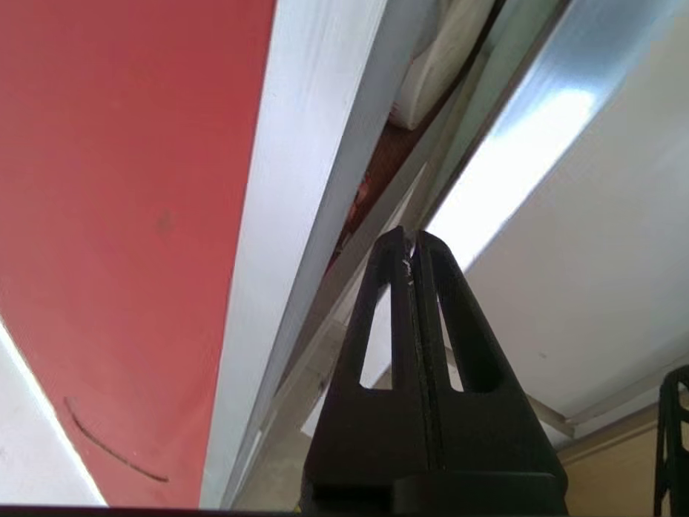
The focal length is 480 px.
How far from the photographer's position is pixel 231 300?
0.180 m

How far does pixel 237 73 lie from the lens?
11.5 cm

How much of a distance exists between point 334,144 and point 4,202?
156 mm

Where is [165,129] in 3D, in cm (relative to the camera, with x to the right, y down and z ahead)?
(-4.9, -3.5, 13.6)

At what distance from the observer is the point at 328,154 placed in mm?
120

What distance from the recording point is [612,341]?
98.6 cm

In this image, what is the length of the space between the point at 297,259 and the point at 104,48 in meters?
0.075

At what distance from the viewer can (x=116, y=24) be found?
121mm

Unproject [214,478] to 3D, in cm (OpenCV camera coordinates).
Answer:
(-9.4, 15.8, 35.1)

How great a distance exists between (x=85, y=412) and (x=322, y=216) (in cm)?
30.1

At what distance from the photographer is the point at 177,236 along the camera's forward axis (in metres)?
0.167

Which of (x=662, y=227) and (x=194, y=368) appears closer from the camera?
(x=194, y=368)

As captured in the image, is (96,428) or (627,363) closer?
(96,428)

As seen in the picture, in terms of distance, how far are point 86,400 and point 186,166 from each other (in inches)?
10.25

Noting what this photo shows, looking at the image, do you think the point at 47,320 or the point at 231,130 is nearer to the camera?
the point at 231,130

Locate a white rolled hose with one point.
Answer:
[439,60]

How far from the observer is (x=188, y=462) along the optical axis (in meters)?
0.345

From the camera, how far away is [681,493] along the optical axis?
45.0 centimetres
